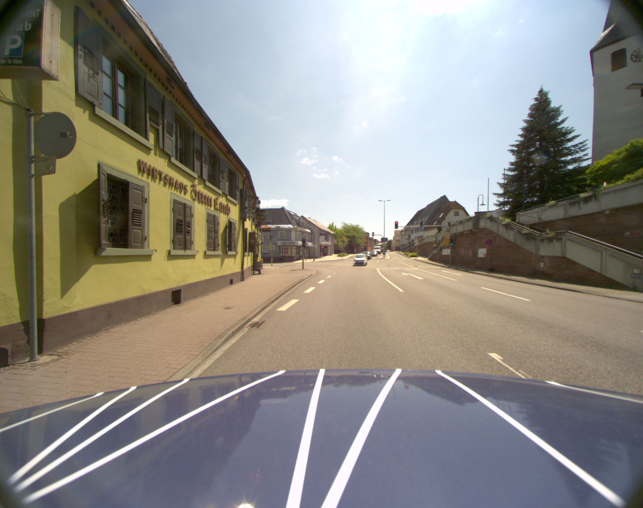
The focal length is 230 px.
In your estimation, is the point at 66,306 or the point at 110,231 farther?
the point at 110,231

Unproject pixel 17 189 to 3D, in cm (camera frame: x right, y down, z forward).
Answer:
(-406, -89, 300)

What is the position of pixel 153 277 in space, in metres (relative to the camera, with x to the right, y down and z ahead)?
(-4.08, 0.51, 5.43)

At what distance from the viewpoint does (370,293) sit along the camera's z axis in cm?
968

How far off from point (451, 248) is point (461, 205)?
32455mm

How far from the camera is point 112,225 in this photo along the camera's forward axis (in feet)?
14.7

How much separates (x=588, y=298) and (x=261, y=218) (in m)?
18.3

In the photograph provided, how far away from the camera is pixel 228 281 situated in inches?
396

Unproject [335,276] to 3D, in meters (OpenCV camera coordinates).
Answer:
(0.92, 1.54, 17.06)

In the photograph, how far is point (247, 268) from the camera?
1507cm

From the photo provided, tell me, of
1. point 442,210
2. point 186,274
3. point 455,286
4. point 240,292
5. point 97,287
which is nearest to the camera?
point 97,287

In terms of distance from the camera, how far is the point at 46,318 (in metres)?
3.23

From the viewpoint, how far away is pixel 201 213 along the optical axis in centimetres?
770

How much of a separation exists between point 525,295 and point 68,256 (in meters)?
13.9

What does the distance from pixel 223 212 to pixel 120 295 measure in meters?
5.65

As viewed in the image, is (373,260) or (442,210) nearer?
(373,260)

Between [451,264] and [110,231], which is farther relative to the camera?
[451,264]

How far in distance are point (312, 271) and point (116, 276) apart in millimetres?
17376

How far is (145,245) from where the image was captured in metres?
5.19

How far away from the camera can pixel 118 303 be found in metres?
4.45

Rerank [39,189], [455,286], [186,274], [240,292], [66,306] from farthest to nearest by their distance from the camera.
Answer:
[455,286] → [240,292] → [186,274] → [66,306] → [39,189]

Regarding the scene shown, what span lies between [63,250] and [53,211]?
1.91 ft

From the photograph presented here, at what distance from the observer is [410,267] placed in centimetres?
2563
